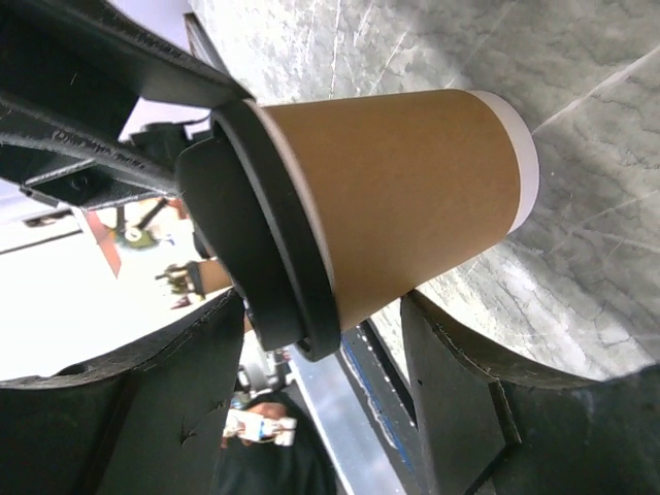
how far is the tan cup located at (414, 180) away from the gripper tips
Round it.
It's 0.06 metres.
